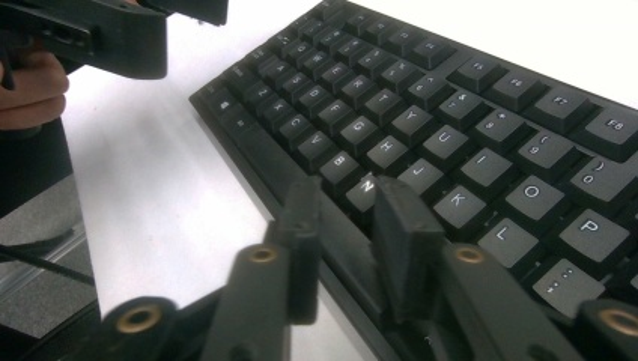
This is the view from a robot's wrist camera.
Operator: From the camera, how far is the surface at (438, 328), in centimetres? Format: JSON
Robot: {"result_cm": 6.9}
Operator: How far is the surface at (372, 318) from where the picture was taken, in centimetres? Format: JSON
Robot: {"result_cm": 10.7}
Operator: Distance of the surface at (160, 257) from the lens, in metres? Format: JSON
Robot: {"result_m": 0.168}
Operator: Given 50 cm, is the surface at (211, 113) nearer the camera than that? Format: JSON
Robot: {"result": true}
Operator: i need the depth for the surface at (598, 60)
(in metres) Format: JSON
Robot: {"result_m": 0.161}
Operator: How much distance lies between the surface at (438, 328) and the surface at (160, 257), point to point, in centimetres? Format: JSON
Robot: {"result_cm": 14.6}
